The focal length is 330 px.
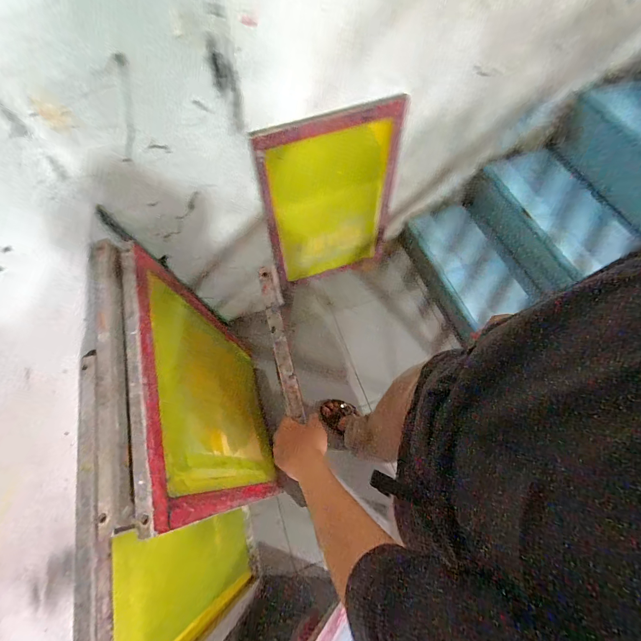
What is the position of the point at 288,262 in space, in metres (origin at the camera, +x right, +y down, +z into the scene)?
(-0.127, -0.236, 1.314)

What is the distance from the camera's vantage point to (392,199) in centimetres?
130.6

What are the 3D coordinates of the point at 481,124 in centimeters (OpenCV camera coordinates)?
(54.9, -66.9, 113.8)

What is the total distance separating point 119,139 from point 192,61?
206 mm

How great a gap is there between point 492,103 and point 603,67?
0.343m

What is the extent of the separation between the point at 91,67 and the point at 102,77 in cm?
1.8

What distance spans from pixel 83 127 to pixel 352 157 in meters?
0.733

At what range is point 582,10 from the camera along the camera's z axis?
874 millimetres

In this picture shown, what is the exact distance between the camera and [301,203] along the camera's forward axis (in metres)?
1.132

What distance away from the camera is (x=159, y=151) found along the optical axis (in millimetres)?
673

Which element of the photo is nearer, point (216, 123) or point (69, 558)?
point (69, 558)

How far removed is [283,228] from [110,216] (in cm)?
57.6

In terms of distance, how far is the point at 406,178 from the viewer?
1250 millimetres

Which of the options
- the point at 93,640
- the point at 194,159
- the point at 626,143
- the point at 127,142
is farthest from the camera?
the point at 626,143

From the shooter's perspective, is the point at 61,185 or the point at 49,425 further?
the point at 61,185

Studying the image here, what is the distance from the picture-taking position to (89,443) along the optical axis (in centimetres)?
47.9

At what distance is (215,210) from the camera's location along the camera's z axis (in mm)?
880

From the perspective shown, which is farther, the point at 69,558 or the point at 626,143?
the point at 626,143

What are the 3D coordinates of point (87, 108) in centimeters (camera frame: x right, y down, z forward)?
(-41.2, -37.4, 56.6)

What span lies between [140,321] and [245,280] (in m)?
0.616

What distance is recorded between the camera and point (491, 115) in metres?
1.113

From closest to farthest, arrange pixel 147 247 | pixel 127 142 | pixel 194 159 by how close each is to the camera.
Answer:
1. pixel 127 142
2. pixel 194 159
3. pixel 147 247

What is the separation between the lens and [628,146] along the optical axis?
1160mm
